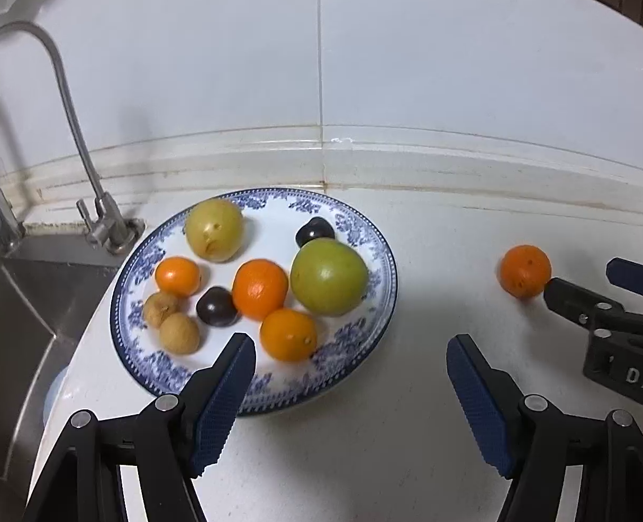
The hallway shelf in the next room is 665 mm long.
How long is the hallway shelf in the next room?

665 mm

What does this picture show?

A patterned plate of assorted fruit sits on a white counter beside a sink, with black gripper jaws reaching in from the edges and one orange fruit off to the right.

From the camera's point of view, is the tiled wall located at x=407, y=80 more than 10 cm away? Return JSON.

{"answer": true}

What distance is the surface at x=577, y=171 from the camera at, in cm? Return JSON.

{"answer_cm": 27.7}

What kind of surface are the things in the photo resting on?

They are on a white kitchen counter next to a sink.

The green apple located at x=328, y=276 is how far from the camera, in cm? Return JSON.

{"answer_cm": 18.9}

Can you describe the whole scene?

A white plate with a blue floral rim holds round green, orange, brown and dark fruit-like items on a pale counter. A metal sink and curved tap are on the left, and a white tiled wall is behind. Black gripper parts with dark blue pads come in from the bottom and right, and a single orange fruit lies away from the plate by the right-hand gripper.

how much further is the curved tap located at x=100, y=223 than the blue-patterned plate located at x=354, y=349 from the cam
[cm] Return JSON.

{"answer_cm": 8.8}

